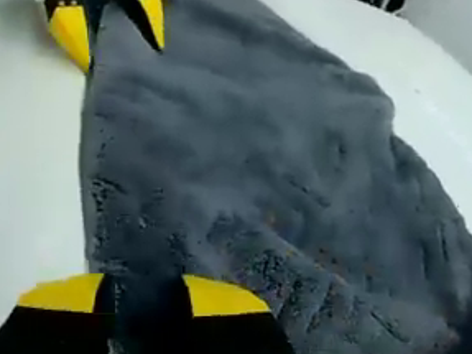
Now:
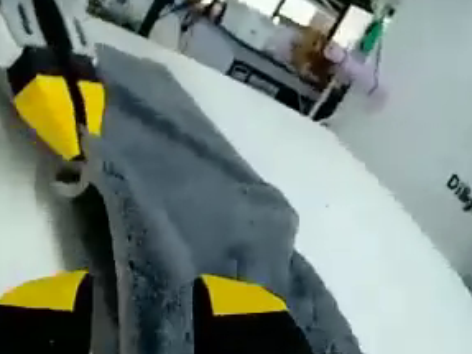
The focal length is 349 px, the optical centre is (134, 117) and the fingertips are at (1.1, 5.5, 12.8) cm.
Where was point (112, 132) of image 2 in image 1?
[189, 48]
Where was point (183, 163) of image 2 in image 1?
[274, 64]
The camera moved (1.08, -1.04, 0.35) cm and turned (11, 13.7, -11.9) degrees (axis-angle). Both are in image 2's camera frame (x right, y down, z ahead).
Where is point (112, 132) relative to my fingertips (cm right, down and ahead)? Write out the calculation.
Same point in image 1: (189, 48)
Lens distortion: too large to triangulate
Depth by eye ≈ 30.0 cm
Right of the camera = (x - centre x) × depth / focal length = (112 - 134) × 30.0 / 349 = -1.9 cm
Down from the camera = (y - centre y) × depth / focal length = (132 - 117) × 30.0 / 349 = 1.3 cm
Offset = (right, down, depth) - fingertips = (-1.9, 1.3, 30.0) - (1.1, 5.5, 12.8) = (-3.0, -4.2, 17.2) cm
If I closed now, would that point be between the fingertips? no
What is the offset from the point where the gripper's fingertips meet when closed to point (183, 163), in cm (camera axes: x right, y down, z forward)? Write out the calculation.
Same point in image 1: (274, 64)
Lens distortion: too large to triangulate
Depth by eye ≈ 30.1 cm
Right of the camera ≈ 4.3 cm
Down from the camera ≈ 4.1 cm
Offset = (right, down, depth) - fingertips = (4.3, 4.1, 30.1) - (1.1, 5.5, 12.8) = (3.2, -1.4, 17.3) cm
If I closed now, would that point be between the fingertips? no
